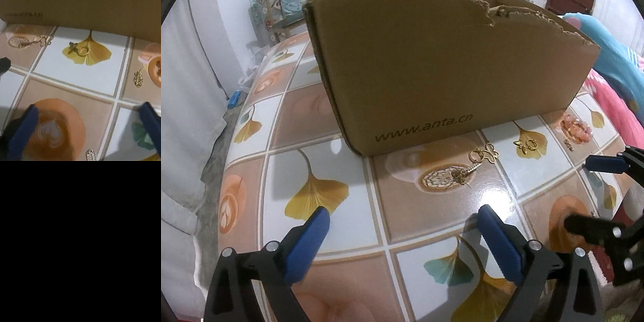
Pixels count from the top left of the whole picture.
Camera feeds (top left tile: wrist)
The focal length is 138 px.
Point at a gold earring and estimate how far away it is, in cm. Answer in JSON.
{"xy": [78, 50], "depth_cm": 15.1}
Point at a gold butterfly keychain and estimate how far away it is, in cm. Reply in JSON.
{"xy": [35, 40], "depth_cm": 16.6}
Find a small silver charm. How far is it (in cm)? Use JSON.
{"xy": [91, 158], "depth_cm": 10.0}
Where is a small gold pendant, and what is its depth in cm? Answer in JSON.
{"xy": [138, 78], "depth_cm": 12.9}
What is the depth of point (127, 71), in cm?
13.4
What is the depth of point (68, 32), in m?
0.165
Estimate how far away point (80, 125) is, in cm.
11.4
